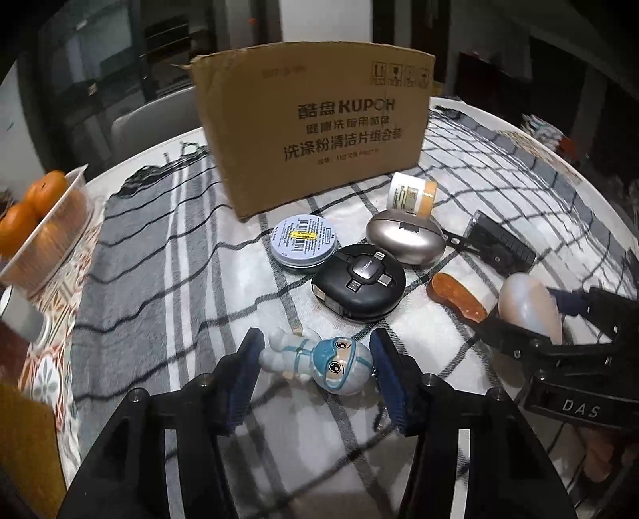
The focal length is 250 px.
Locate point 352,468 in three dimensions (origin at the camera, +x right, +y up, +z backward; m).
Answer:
(0.019, -0.104, -0.098)

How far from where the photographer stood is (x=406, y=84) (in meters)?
0.17

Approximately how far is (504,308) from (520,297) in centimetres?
1.3

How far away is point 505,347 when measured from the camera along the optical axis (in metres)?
0.10

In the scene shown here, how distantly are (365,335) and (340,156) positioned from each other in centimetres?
16.3

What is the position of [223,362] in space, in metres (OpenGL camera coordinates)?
(-0.039, -0.038, -0.091)

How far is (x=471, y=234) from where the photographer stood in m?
0.18

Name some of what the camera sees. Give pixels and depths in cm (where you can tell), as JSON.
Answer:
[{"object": "small figurine", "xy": [319, 359], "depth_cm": 10.1}, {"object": "blue tin", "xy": [303, 243], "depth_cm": 17.4}, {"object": "silver egg-shaped case", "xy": [405, 241], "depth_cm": 16.3}, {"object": "black round cable case", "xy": [359, 288]}, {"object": "checked cloth", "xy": [159, 279], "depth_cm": 18.1}]

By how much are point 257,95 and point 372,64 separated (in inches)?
4.01

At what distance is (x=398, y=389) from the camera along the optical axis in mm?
77

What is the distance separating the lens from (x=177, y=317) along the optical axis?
0.520ft

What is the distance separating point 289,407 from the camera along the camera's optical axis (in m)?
0.12

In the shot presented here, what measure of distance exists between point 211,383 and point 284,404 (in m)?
0.06

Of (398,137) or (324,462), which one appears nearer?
(324,462)

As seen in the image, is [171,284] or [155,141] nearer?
[171,284]

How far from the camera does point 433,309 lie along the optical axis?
0.512ft

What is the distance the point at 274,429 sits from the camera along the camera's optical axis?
113 mm

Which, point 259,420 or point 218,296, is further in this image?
point 218,296
